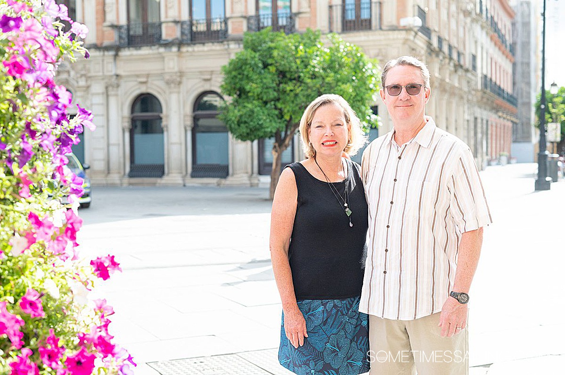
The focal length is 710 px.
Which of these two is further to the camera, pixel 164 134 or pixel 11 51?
pixel 164 134

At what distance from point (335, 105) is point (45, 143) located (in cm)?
145

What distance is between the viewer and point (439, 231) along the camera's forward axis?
3061 mm

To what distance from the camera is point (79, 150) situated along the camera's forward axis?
33.1 meters

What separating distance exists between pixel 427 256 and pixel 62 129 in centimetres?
160

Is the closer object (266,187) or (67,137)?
(67,137)

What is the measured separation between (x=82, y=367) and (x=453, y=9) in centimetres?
3941

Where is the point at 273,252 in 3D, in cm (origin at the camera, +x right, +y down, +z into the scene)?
(-4, 30, 323)

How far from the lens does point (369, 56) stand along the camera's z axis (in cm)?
2781

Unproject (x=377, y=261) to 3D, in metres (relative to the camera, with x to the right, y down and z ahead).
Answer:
(0.42, 0.33, 3.12)

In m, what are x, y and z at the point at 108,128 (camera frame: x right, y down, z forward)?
(-7.88, -2.66, 31.86)

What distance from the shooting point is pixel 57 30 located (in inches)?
101

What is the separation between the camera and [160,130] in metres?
31.7

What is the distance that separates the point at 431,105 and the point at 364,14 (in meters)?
6.90

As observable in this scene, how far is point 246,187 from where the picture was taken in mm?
29812

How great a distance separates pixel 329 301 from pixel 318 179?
0.56 m

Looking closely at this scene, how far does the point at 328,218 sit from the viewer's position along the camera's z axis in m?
3.18

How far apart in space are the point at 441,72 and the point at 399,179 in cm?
3427

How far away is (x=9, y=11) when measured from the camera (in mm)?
2254

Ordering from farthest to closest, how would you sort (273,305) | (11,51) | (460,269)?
1. (273,305)
2. (460,269)
3. (11,51)

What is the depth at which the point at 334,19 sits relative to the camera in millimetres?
28578

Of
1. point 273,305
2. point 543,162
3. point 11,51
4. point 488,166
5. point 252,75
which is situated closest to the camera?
point 11,51
